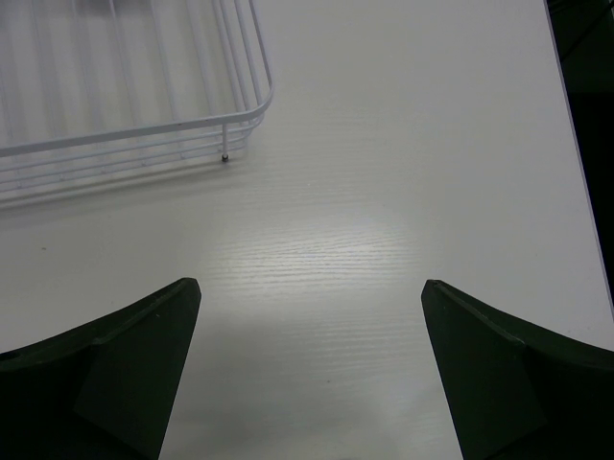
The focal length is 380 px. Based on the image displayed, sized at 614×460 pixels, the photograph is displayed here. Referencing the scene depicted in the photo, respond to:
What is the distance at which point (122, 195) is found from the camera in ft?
1.006

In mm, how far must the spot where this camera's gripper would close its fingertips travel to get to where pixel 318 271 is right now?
173

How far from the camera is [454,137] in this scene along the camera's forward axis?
368mm

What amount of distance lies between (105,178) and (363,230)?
8.69 inches

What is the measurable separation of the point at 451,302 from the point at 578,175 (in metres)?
0.360

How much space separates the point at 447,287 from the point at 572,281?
0.308 metres

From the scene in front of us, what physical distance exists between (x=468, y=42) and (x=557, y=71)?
0.107 m

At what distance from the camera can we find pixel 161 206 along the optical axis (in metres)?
0.310

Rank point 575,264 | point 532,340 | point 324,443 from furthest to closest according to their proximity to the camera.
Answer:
point 575,264 > point 324,443 > point 532,340

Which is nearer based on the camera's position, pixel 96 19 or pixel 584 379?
pixel 584 379

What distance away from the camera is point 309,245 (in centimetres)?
32.5

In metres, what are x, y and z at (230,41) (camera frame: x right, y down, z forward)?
(-0.076, -0.177, 0.344)

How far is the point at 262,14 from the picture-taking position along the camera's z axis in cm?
35.7

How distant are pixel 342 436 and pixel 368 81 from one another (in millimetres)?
317

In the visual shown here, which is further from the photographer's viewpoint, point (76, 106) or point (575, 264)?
point (575, 264)

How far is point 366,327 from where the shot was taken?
12.58 inches

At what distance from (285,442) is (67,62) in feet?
1.193

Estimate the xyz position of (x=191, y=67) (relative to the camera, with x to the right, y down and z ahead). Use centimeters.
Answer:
(-11.0, -15.0, 33.6)

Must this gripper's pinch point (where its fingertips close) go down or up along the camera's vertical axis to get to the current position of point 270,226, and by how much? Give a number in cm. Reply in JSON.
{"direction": "up", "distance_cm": 2.8}

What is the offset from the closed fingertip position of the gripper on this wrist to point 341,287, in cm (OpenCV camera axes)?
(2.6, 2.4, 17.3)

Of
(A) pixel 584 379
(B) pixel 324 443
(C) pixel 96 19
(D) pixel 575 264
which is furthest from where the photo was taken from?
(D) pixel 575 264

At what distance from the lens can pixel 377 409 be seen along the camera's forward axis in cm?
30.9

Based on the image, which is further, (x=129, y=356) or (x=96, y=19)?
(x=96, y=19)

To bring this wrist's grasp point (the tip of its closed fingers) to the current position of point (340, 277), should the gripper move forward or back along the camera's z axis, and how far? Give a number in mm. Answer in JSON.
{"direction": "forward", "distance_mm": 175}

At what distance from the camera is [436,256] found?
34.2cm

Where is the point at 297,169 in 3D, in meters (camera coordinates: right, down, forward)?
(-0.014, -0.058, 0.335)

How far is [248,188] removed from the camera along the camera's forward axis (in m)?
0.325
